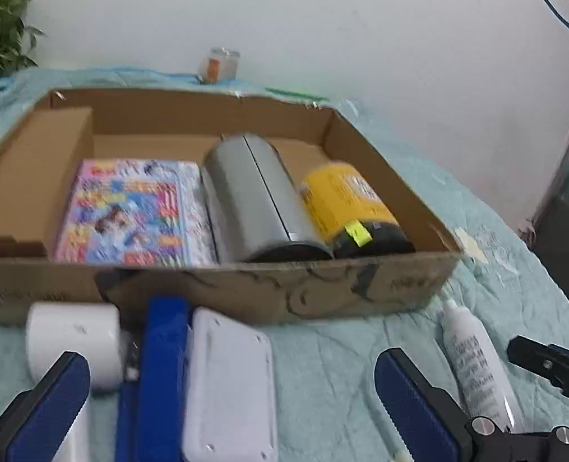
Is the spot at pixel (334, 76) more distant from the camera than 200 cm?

No.

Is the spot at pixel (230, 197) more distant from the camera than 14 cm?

Yes.

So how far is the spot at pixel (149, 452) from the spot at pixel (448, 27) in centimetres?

154.2

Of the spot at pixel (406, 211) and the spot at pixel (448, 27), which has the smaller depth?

spot at pixel (406, 211)

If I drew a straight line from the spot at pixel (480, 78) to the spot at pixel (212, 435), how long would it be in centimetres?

171.2

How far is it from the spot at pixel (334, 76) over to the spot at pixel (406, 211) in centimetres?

90.3

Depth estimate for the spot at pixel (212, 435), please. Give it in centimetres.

15.9

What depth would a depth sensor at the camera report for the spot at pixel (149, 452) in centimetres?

14.3

